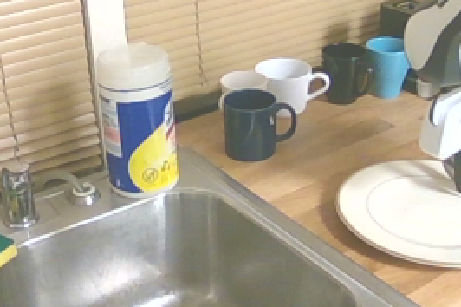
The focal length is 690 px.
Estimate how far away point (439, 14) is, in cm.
70.8
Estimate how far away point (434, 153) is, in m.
0.857
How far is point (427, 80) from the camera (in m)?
0.756
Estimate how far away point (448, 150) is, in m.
0.854
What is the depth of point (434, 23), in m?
0.717
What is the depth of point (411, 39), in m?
0.754
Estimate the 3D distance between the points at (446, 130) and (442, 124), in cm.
1.0
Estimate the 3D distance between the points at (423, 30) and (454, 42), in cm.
4.3
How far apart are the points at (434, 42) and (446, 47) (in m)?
0.015
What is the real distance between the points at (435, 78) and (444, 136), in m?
0.130
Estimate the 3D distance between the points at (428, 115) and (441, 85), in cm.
11.3
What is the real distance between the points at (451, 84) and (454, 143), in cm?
14.2
